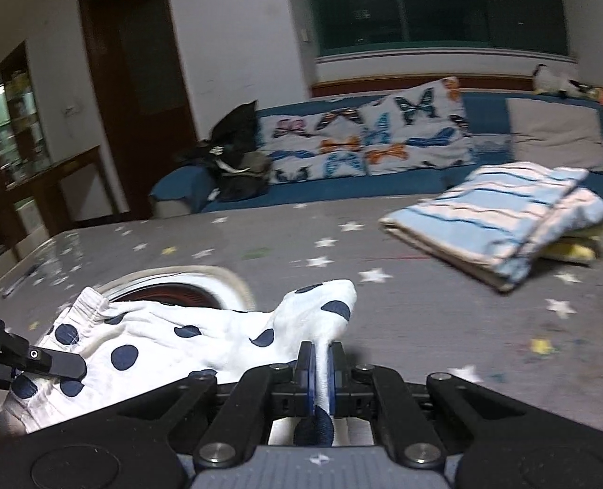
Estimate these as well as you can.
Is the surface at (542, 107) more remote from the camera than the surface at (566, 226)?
yep

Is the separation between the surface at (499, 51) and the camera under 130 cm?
nope

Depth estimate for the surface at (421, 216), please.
41 cm

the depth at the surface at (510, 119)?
157 cm

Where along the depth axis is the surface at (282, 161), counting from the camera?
179 cm

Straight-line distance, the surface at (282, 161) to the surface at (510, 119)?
126 cm

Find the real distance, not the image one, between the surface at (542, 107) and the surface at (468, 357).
185 cm

